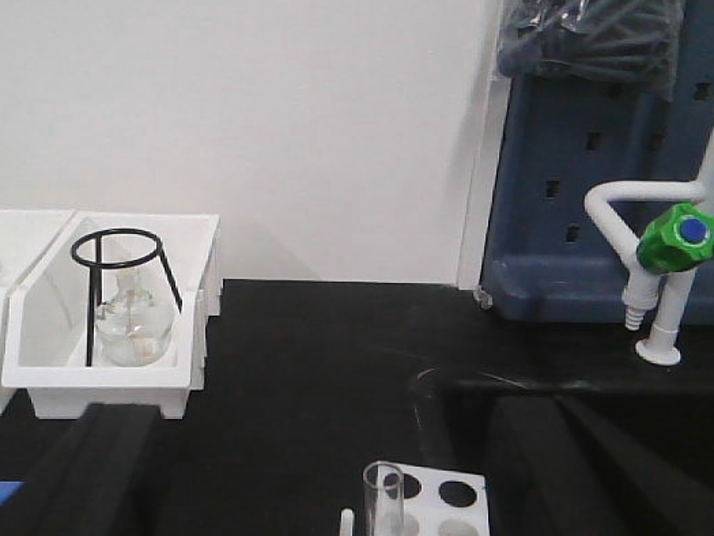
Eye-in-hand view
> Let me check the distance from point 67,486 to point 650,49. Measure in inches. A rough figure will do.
Roughly 27 in
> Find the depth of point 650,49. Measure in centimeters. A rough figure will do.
Roughly 64 cm
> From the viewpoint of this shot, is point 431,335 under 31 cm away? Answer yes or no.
No
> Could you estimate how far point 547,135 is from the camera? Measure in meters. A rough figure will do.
Roughly 0.74 m
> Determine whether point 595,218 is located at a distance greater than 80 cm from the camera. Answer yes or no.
No
